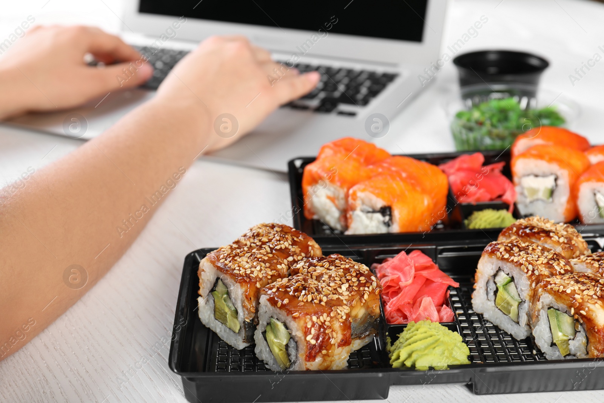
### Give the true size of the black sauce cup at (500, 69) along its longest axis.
Approximately 7.3cm

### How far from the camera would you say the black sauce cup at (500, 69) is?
Approximately 69.5cm

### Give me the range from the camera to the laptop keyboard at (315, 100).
Approximately 67.3cm

